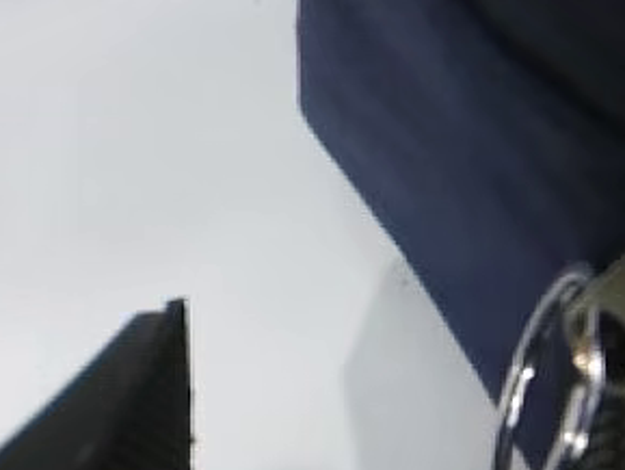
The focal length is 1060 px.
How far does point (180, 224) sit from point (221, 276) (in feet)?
0.04

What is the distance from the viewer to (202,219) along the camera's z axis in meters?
0.19

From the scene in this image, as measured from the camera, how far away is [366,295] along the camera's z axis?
0.19 metres

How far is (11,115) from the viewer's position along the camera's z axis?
0.667 ft

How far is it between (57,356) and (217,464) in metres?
0.03

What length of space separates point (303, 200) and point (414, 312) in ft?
0.10

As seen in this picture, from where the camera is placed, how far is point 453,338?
0.18 metres

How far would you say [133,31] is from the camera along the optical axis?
0.683 feet

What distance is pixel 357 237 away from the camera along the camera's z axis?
19.0 cm

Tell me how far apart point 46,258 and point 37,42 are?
45mm

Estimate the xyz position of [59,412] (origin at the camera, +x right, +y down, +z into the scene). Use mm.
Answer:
(-22, 15, 96)

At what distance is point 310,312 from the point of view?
0.608ft

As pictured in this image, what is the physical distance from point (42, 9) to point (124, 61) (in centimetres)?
2.1

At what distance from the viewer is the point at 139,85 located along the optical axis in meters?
0.20

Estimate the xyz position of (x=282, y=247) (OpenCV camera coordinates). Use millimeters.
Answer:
(-5, 2, 190)

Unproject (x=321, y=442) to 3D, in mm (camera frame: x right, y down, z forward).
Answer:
(2, 34, 177)

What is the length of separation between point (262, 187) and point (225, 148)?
0.01 metres

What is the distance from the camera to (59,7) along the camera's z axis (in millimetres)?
211
